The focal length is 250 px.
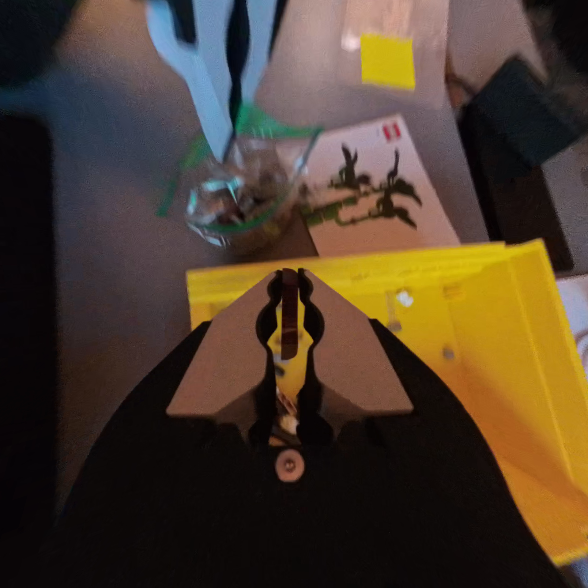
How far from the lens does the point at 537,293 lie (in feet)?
0.67

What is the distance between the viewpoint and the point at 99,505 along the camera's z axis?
4.8 cm

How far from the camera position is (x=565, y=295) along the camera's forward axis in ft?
1.03

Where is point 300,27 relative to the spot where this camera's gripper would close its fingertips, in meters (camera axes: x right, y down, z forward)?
(0.010, -0.345, 0.178)

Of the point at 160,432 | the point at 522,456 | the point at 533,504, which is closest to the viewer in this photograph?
the point at 160,432

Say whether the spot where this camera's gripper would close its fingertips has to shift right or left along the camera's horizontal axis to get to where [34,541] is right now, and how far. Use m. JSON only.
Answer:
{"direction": "left", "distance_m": 0.208}

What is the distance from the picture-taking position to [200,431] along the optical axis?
0.06 m

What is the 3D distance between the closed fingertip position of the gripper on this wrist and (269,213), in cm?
6.4

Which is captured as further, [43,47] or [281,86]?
[281,86]

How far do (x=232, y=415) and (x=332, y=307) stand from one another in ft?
0.18

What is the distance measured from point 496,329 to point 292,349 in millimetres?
220

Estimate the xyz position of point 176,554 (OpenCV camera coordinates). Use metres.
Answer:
(-0.019, 0.042, 0.040)

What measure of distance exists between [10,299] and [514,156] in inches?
23.94

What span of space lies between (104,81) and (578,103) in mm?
2263

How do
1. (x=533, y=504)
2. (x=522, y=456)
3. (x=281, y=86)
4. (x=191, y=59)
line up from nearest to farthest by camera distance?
(x=191, y=59) < (x=533, y=504) < (x=522, y=456) < (x=281, y=86)

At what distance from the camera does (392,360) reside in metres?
0.08

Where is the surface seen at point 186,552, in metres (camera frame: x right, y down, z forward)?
(-0.017, 0.042, 0.040)

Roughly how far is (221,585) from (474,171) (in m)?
0.45

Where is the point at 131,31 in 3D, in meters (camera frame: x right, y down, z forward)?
(-0.196, -0.318, 0.299)

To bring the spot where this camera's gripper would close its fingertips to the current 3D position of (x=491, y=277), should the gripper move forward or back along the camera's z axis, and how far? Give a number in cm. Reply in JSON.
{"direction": "forward", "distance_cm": 8.8}

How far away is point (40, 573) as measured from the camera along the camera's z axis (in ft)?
0.13

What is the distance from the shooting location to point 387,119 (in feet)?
1.06

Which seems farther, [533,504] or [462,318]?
[462,318]

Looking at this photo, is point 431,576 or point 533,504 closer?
point 431,576

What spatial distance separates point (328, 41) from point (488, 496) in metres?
0.48

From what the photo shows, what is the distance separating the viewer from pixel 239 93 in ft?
0.52

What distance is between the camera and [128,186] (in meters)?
0.27
